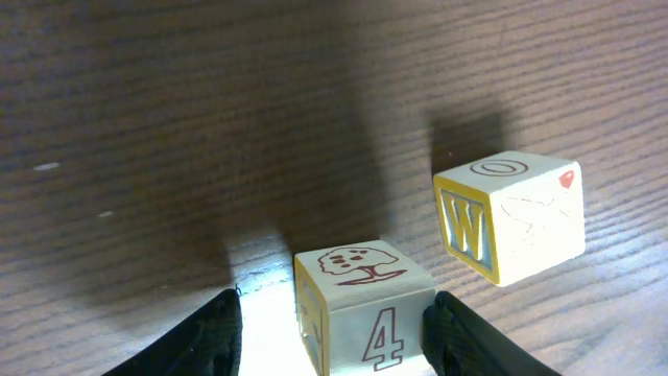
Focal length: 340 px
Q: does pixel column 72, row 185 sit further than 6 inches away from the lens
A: nope
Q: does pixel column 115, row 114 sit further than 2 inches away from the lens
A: yep
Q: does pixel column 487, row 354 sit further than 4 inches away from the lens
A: nope
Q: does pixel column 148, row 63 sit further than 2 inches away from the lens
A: yep
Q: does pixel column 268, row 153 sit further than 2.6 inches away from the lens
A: yep
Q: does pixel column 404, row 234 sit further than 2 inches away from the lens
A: yep
